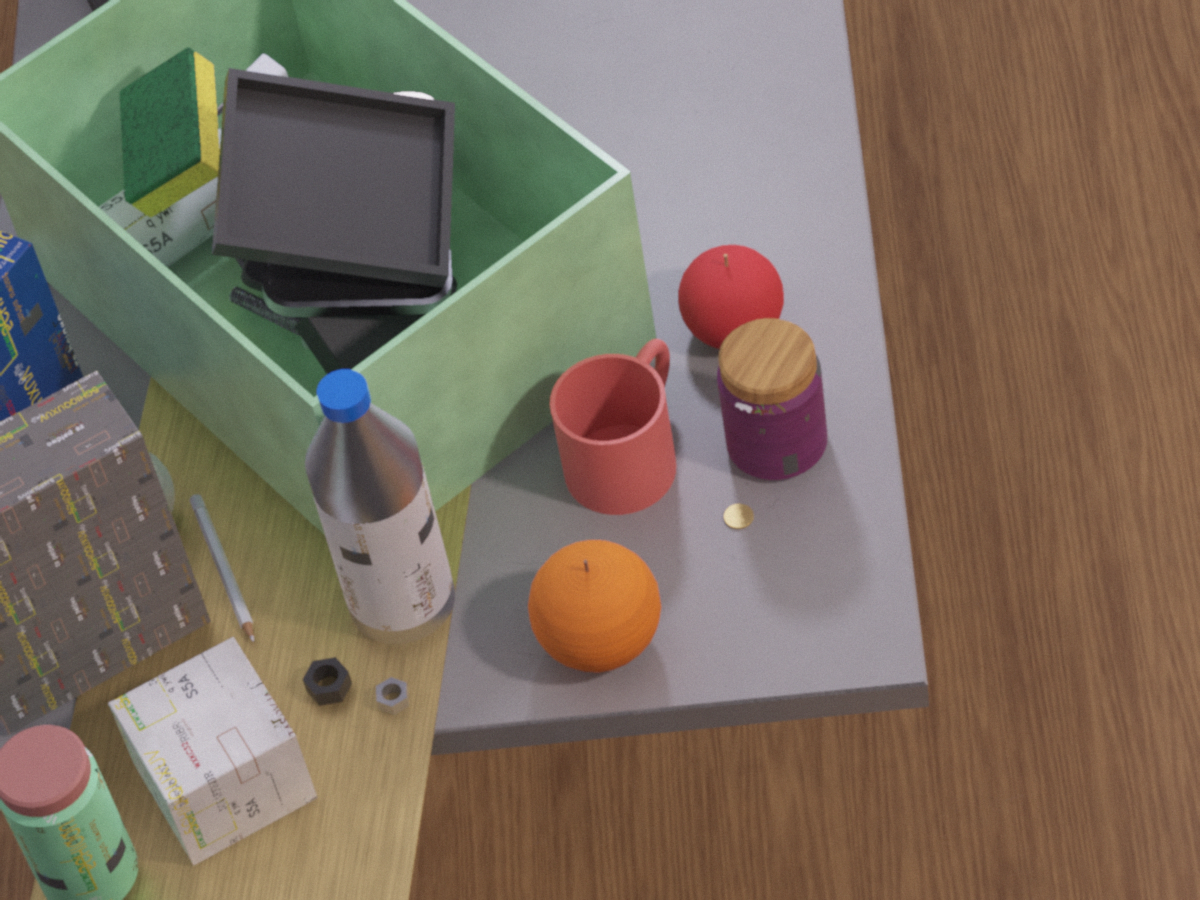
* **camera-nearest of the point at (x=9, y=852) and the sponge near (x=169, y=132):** sponge near (x=169, y=132)
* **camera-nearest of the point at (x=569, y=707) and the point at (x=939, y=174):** point at (x=569, y=707)
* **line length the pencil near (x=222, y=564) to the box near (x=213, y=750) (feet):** 0.6
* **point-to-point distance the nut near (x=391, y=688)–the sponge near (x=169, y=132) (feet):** 1.4
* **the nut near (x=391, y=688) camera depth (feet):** 6.7
